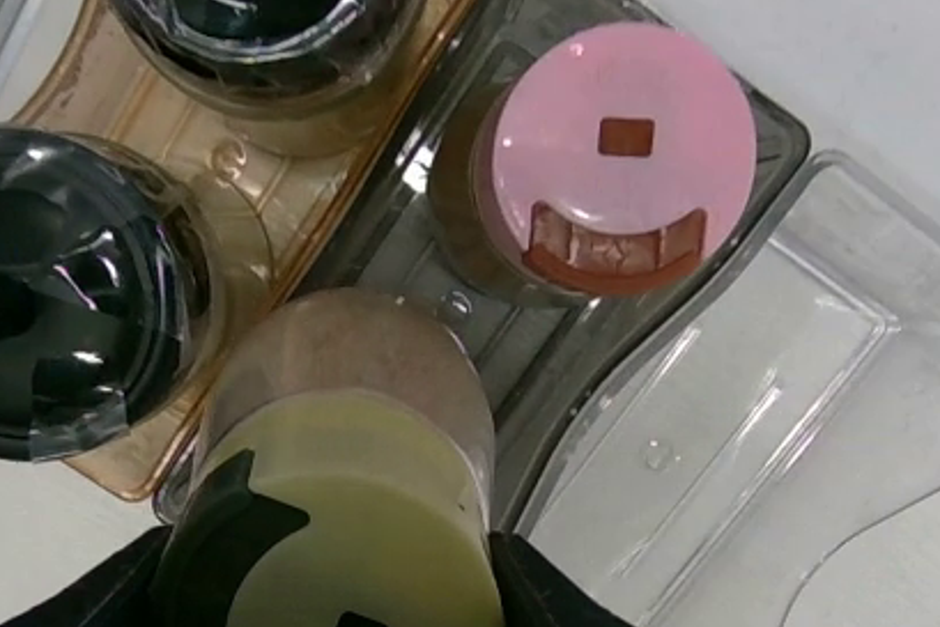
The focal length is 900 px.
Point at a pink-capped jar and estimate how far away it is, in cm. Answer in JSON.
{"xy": [594, 177], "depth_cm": 15.7}
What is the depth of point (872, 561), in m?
0.283
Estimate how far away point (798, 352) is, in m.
0.270
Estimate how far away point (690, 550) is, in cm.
28.4
